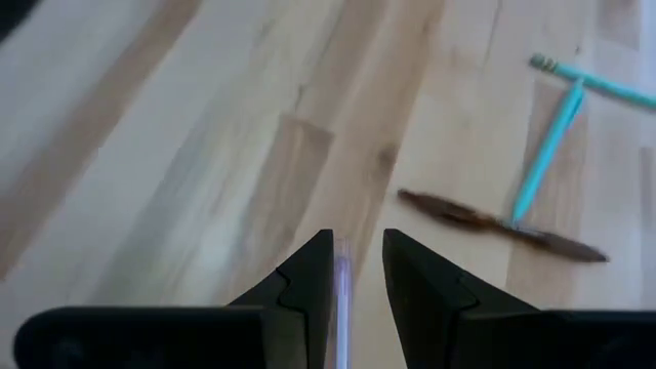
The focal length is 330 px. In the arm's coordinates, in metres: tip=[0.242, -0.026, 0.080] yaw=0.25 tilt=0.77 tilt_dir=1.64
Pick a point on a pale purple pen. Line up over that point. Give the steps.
Pale purple pen: at (341, 282)
Where the gripper would land: (322, 281)
Offset right in the picture ≈ 0.011 m
Offset up in the picture ≈ 0.000 m
Picture right, in the arm's axes = (cos(yaw), sin(yaw)) = (cos(0.25), sin(0.25)) = (0.969, 0.247)
Picture up, in the arm's axes = (-sin(yaw), cos(yaw)) = (-0.247, 0.969)
Move = offset right × picture right + offset up × picture up = 0.011 × (0.969, 0.247) + 0.000 × (-0.247, 0.969) = (0.011, 0.003) m
Goal = tip + move = (0.242, -0.026) + (0.011, 0.003) = (0.253, -0.023) m
Distance to move = √(0.011² + 0.003²) = 0.011 m
Lined up to begin with (within 0.02 m)? 0.011 < 0.02, so yes
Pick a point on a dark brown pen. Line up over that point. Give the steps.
Dark brown pen: at (502, 226)
Where the gripper would land: (322, 281)
Offset right in the picture ≈ 0.117 m
Offset up in the picture ≈ 0.036 m
Picture right, in the arm's axes = (cos(yaw), sin(yaw)) = (cos(0.25), sin(0.25)) = (0.969, 0.247)
Picture up, in the arm's axes = (-sin(yaw), cos(yaw)) = (-0.247, 0.969)
Move = offset right × picture right + offset up × picture up = 0.117 × (0.969, 0.247) + 0.036 × (-0.247, 0.969) = (0.104, 0.064) m
Goal = tip + move = (0.242, -0.026) + (0.104, 0.064) = (0.346, 0.038) m
Distance to move = √(0.104² + 0.064²) = 0.122 m
Lined up to begin with (within 0.02 m)? 0.122 ≥ 0.02, so no
